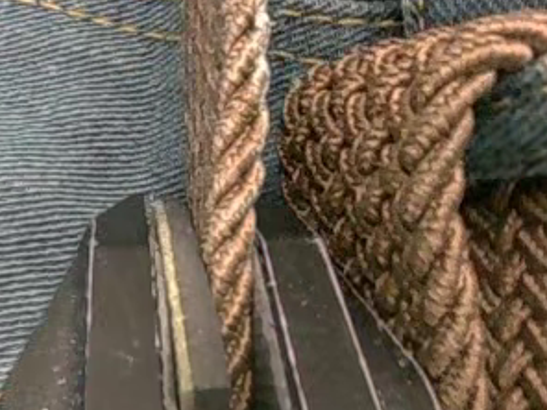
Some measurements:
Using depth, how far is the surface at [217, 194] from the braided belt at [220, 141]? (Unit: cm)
0.5 cm
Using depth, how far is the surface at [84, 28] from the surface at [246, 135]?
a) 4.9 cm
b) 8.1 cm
a
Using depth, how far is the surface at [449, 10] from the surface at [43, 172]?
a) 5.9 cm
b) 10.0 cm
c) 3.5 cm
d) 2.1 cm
a
